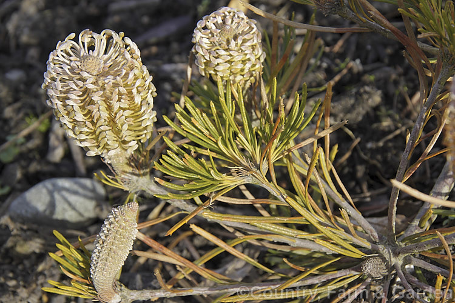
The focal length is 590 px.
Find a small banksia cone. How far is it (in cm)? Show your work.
Location: (102, 93)
Opposite edges: (73, 33), (128, 156)
Size in the image = √((128 − 73)² + (156 − 33)²) = 135 px
True size ≈ 6.6 cm
Depth = focal length × true size ÷ size in the image = 590 × 6.6 ÷ 135 = 28.8 cm
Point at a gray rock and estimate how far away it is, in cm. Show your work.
Location: (60, 203)
Opposite edges: (8, 210), (105, 197)
Size in the image = √((105 − 8)² + (210 − 197)²) = 98 px
True size ≈ 7.1 cm
Depth = focal length × true size ÷ size in the image = 590 × 7.1 ÷ 98 = 42.7 cm
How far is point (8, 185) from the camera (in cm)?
46.1
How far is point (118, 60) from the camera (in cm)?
29.1
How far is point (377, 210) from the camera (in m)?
0.381
